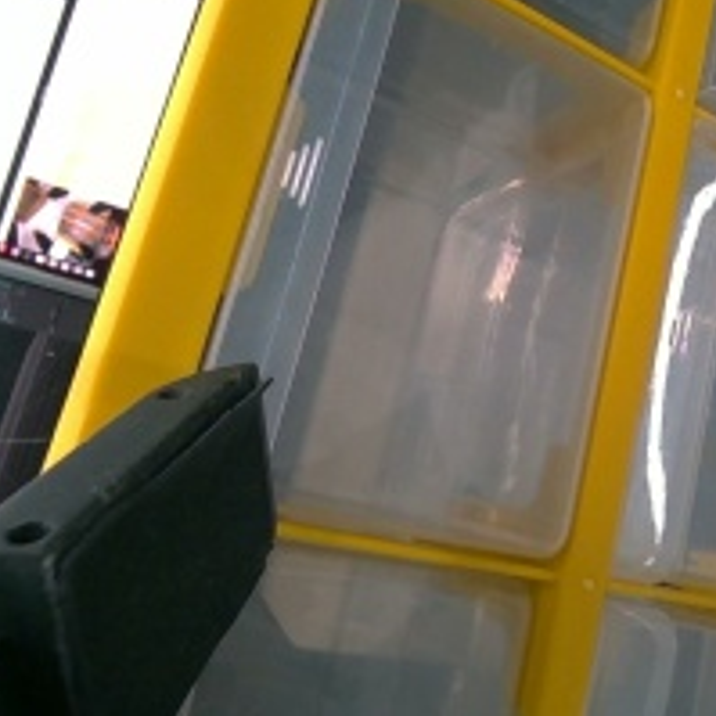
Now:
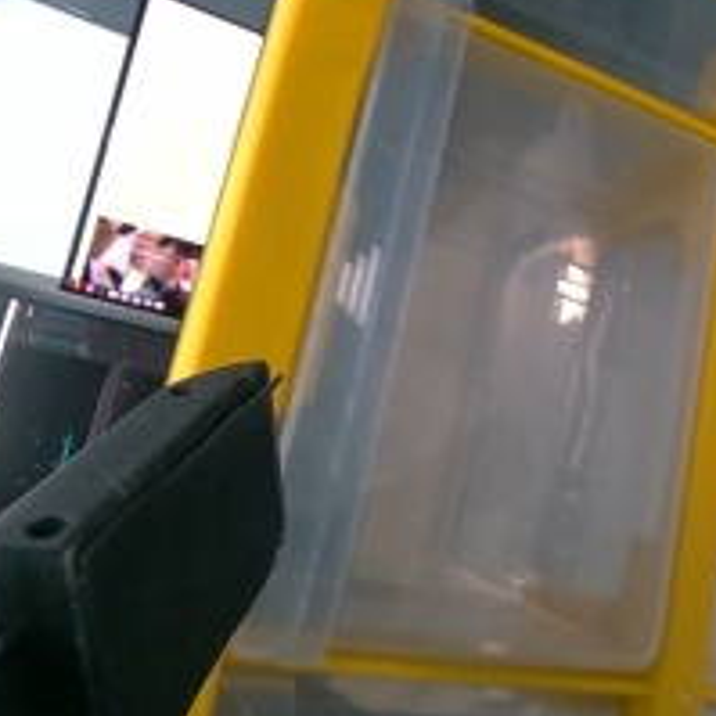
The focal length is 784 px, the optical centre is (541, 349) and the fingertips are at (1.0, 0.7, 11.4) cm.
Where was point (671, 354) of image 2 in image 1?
[590, 282]
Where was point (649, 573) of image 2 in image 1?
[562, 475]
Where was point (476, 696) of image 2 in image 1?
[400, 569]
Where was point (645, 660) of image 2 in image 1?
[553, 548]
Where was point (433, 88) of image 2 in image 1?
[375, 12]
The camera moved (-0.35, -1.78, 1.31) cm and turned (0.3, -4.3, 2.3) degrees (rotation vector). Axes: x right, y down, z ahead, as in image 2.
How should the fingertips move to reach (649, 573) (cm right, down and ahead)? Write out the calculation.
Match in image 1: (562, 475)
Lens distortion: small
With the camera's turn undone = (562, 475) rotated by (-0.3, 4.3, -2.3) degrees = (626, 478)
Parallax in y = 478 - 573 = -95 px
Pixels from centre = 478 - 349 = 129 px
Depth = (focal length · move down - pixels from centre · move ahead) / parallax = (784 · (-1.78) - 129 · 1.31) / (-95) = (-1395.52 - 168.99) / (-95) = -1564.51 / (-95) = 16.5 cm
Right of the camera = (x - centre x) · depth / focal length = (649 - 541) · 16.5 / 784 = 2.3 cm
Down from the camera = (y - centre y) · depth / focal length = (573 - 349) · 16.5 / 784 = 4.7 cm
Offset = (right, down, depth) - fingertips = (2.3, 4.7, 16.5) - (1.0, 0.7, 11.4) = (1.3, 4.0, 5.1) cm
Would the fingertips close on that exact spot? no
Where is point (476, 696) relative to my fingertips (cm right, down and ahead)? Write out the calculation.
Match in image 1: (400, 569)
Lens distortion: small
With the camera's turn undone = (400, 569) rotated by (-0.3, 4.3, -2.3) degrees = (469, 575)
Parallax in y = 575 - 696 = -121 px
Pixels from centre = 575 - 349 = 226 px
Depth = (focal length · move down - pixels from centre · move ahead) / parallax = (784 · (-1.78) - 226 · 1.31) / (-121) = (-1395.52 - 296.06) / (-121) = -1691.58 / (-121) = 14.0 cm
Right of the camera = (x - centre x) · depth / focal length = (476 - 541) · 14.0 / 784 = -1.2 cm
Down from the camera = (y - centre y) · depth / focal length = (696 - 349) · 14.0 / 784 = 6.2 cm
Offset = (right, down, depth) - fingertips = (-1.2, 6.2, 14.0) - (1.0, 0.7, 11.4) = (-2.2, 5.5, 2.6) cm
Would the fingertips close on that exact spot? no
